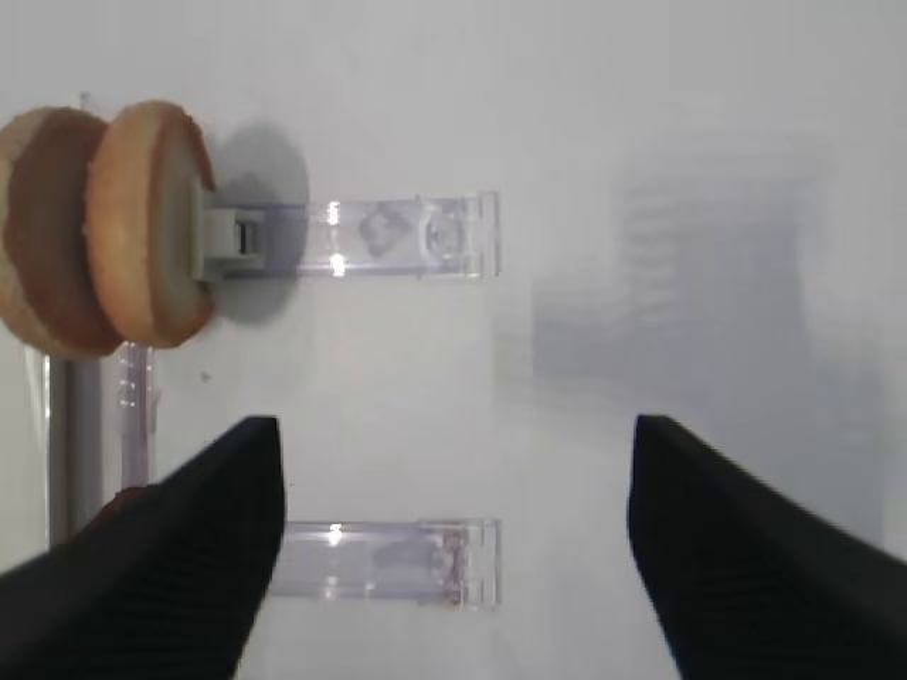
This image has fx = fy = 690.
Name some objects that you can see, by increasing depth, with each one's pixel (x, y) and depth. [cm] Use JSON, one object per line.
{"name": "toy burger bun", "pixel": [142, 174], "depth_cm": 23.2}
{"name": "toy burger bun", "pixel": [48, 299], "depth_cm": 23.7}

